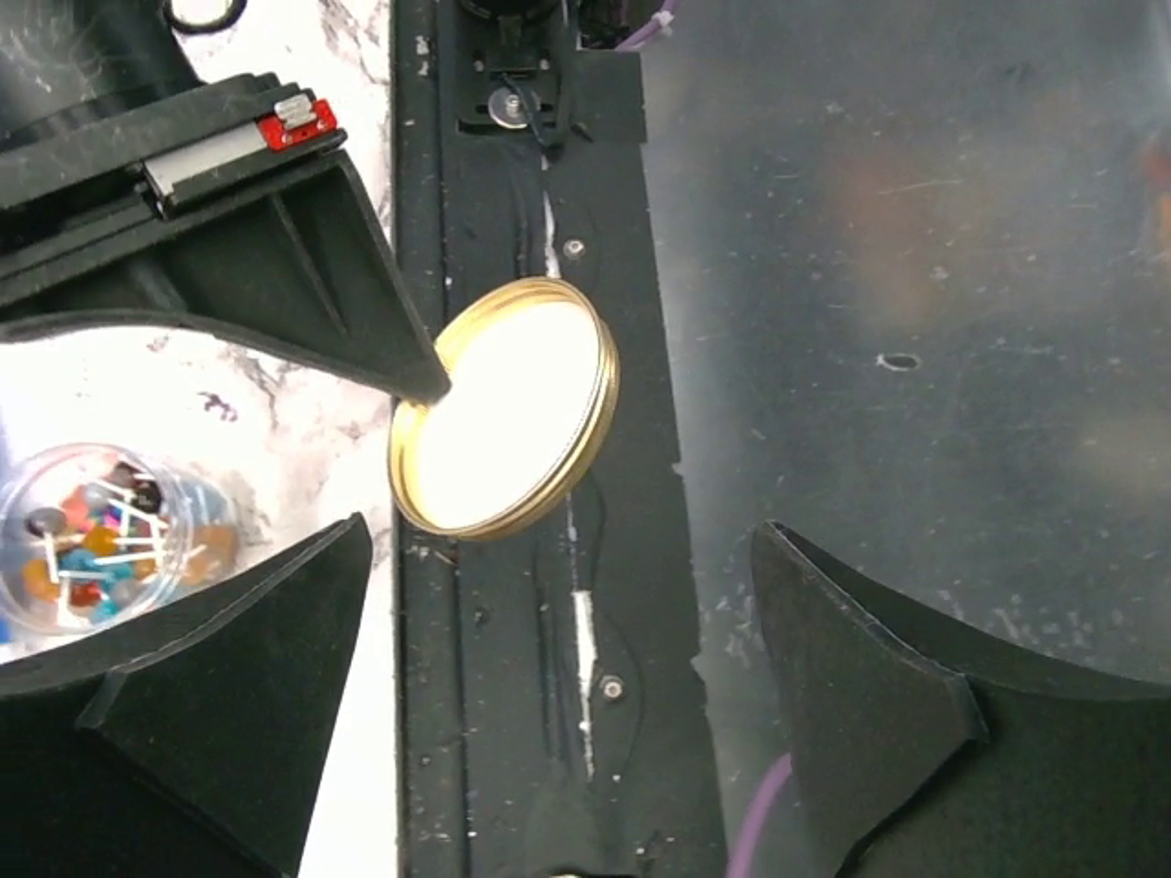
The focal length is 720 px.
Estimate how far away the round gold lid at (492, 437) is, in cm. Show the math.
True span ≈ 8.2 cm
Edges: (437, 533), (578, 291)
Apparent span = √((578 - 437)² + (533 - 291)²) = 280 px
Distance = focal length × true span / apparent span = 720 × 8.2 / 280 = 21.1 cm
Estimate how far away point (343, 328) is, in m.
0.218
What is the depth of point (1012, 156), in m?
0.453
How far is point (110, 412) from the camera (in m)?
0.370
